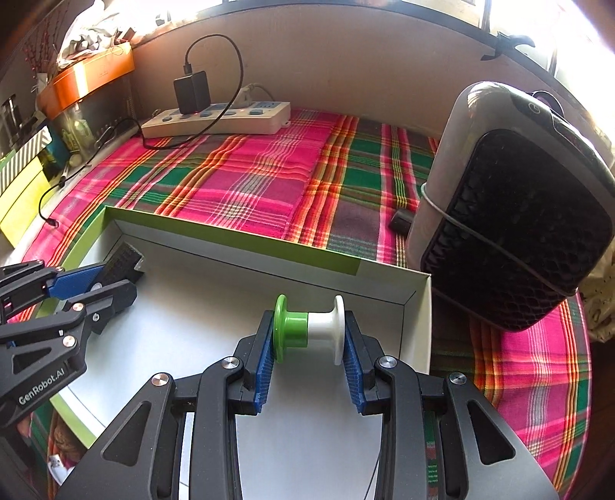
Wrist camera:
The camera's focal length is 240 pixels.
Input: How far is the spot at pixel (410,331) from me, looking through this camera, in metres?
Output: 0.113 m
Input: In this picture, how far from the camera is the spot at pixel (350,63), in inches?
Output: 10.2 in
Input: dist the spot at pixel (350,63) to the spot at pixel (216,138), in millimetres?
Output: 226 mm
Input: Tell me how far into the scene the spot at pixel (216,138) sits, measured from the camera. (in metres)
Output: 0.272 m
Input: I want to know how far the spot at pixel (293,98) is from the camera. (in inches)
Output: 12.9 in
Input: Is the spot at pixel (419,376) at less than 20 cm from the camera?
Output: Yes
